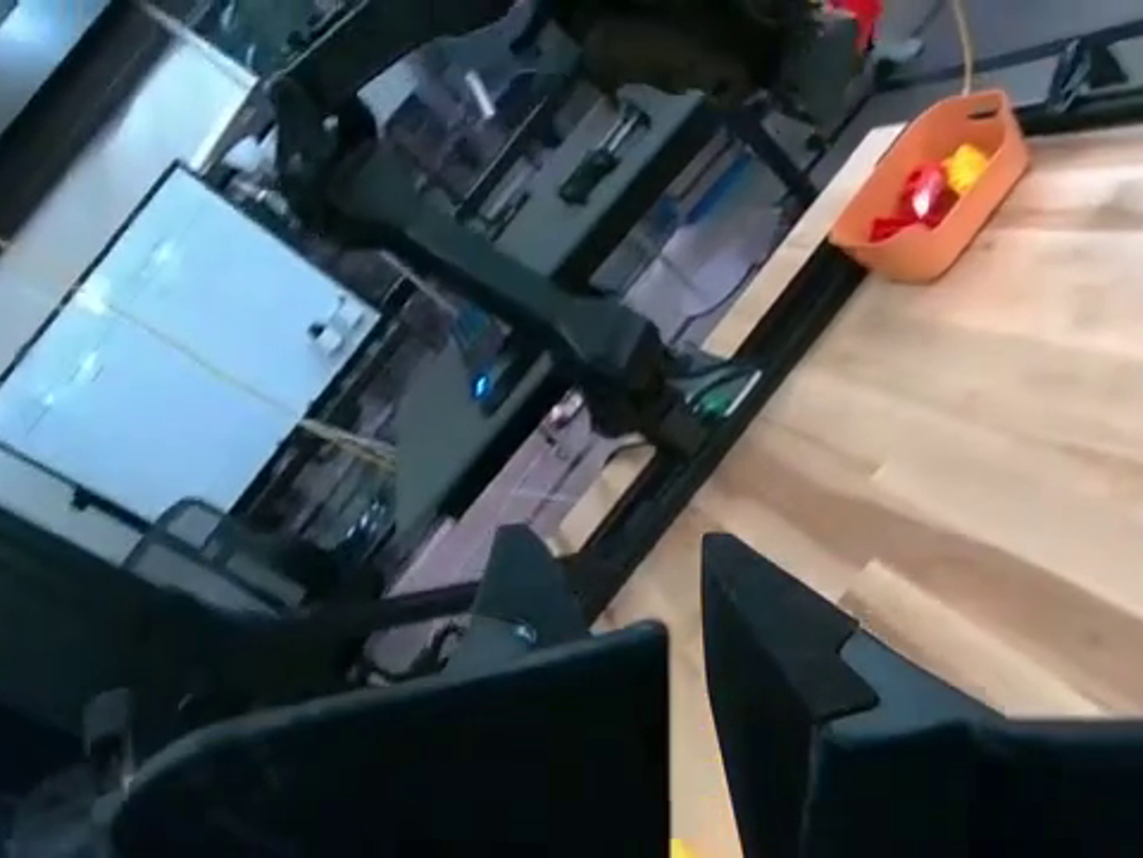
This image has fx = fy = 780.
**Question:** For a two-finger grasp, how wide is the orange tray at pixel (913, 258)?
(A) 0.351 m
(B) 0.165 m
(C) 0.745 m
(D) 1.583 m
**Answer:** B

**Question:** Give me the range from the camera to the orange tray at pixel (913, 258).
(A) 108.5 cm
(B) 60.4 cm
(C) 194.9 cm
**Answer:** B

